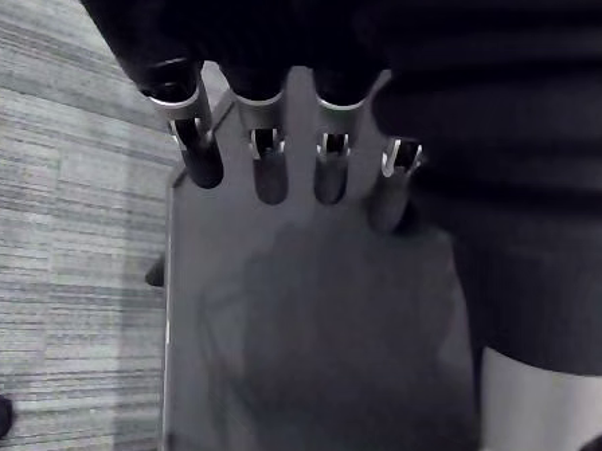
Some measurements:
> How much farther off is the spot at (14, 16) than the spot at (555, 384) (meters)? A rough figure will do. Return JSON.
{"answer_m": 0.60}
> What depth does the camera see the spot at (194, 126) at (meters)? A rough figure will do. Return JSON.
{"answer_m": 0.14}
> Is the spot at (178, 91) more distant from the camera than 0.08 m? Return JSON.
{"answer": true}
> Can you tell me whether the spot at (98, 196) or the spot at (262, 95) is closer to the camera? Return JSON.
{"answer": "spot at (262, 95)"}
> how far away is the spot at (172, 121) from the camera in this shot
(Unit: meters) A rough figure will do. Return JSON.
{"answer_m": 0.14}
